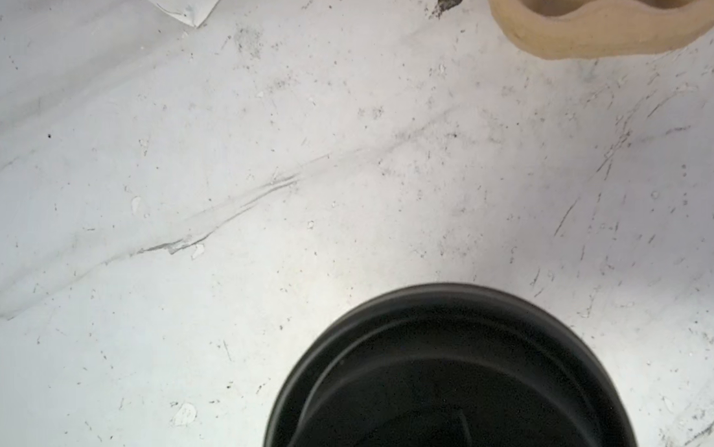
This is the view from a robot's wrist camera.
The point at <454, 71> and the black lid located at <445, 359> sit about 200 millimetres from each other.
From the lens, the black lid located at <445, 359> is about 81 millimetres away.
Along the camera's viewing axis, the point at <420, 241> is 241 millimetres out.
